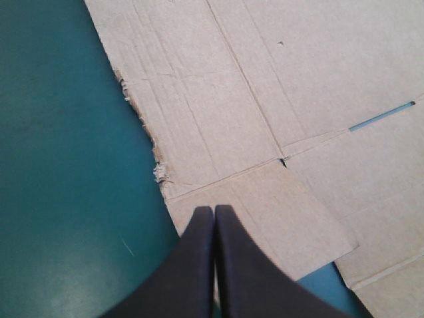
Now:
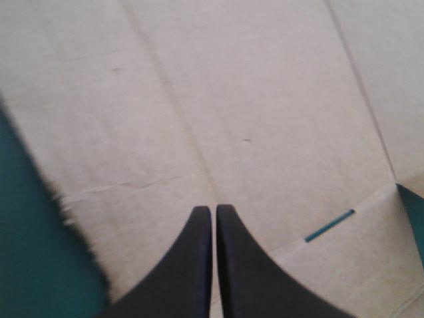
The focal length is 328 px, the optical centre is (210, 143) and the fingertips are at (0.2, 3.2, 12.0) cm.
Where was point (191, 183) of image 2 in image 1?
[224, 77]
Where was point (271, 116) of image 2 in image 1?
[304, 21]
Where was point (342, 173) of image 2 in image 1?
[394, 66]
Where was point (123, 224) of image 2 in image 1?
[165, 102]
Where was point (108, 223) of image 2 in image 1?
[154, 101]
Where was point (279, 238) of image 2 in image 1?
[317, 126]
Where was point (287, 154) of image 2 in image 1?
[324, 52]
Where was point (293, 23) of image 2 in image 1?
out of view
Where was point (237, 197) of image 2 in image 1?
[271, 89]
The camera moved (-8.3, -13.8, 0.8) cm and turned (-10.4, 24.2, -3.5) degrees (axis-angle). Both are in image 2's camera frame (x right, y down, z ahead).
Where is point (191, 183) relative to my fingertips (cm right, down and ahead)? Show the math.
In image 1: (224, 77)
Lens distortion: small
Without the rotation = (224, 77) rotated by (10.4, -24.2, 3.5) degrees = (82, 0)
Parallax in y = 0 - 183 = -183 px
Pixels from centre = 0 - 143 = -143 px
Depth = (focal length × move down - pixels from centre × move ahead) / parallax = (328 × (-13.8) - (-143) × 0.8) / (-183) = (-4526.4 - (-114.4)) / (-183) = -4412 / (-183) = 24.1 cm
Right of the camera = (x - centre x) × depth / focal length = (191 - 210) × 24.1 / 328 = -1.4 cm
Down from the camera = (y - centre y) × depth / focal length = (183 - 143) × 24.1 / 328 = 2.9 cm
Offset = (right, down, depth) - fingertips = (-1.4, 2.9, 24.1) - (0.2, 3.2, 12.0) = (-1.6, -0.3, 12.1) cm
Between the fingers? no
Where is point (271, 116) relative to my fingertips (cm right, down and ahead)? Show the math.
In image 1: (304, 21)
Lens distortion: small
Without the rotation = (304, 21) rotated by (10.4, -24.2, 3.5) degrees = (174, -45)
Parallax in y = -45 - 116 = -161 px
Pixels from centre = -45 - 143 = -188 px
Depth = (focal length × move down - pixels from centre × move ahead) / parallax = (328 × (-13.8) - (-188) × 0.8) / (-161) = (-4526.4 - (-150.4)) / (-161) = -4376 / (-161) = 27.2 cm
Right of the camera = (x - centre x) × depth / focal length = (271 - 210) × 27.2 / 328 = 5.1 cm
Down from the camera = (y - centre y) × depth / focal length = (116 - 143) × 27.2 / 328 = -2.2 cm
Offset = (right, down, depth) - fingertips = (5.1, -2.2, 27.2) - (0.2, 3.2, 12.0) = (4.9, -5.4, 15.2) cm
Between the fingers? no
